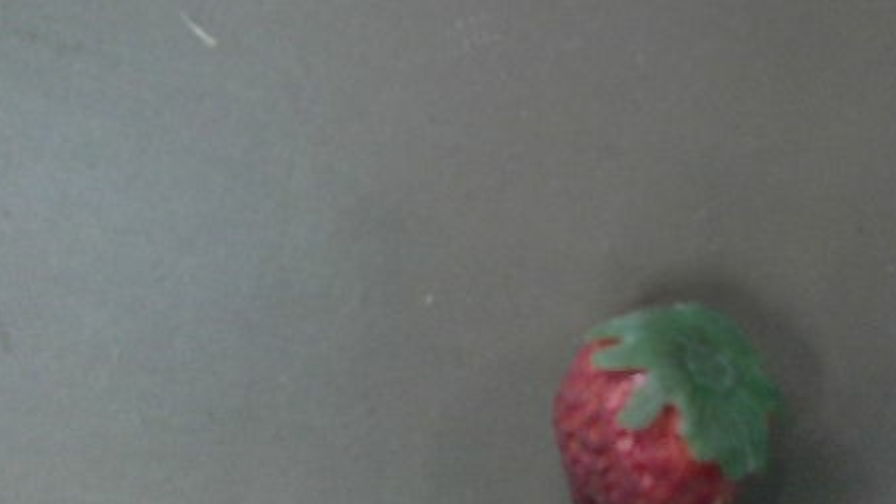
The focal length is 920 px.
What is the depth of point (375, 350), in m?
0.148
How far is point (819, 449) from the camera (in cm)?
15.5
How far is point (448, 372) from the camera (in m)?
0.149
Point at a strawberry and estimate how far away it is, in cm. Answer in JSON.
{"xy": [665, 405], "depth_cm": 12.9}
